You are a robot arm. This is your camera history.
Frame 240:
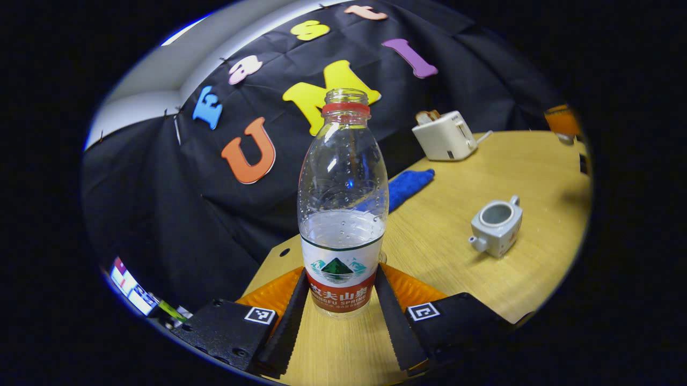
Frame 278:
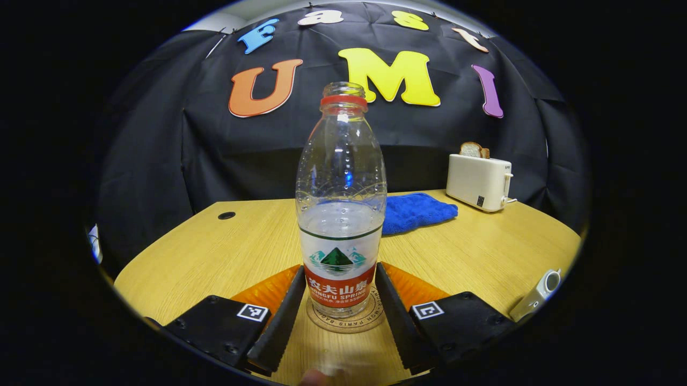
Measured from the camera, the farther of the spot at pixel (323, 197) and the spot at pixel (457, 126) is the spot at pixel (457, 126).
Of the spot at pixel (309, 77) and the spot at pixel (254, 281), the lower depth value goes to the spot at pixel (254, 281).
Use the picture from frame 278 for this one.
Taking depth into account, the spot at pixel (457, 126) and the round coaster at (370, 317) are 65.0 cm apart.
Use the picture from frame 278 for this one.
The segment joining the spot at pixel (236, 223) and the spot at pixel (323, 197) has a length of 32.3 cm.
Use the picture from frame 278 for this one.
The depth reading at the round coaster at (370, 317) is 12.8 cm.
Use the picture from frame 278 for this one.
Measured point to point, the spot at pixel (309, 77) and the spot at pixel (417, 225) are 52.5 cm apart.
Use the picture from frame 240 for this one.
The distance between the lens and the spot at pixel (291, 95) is 53.6 cm.
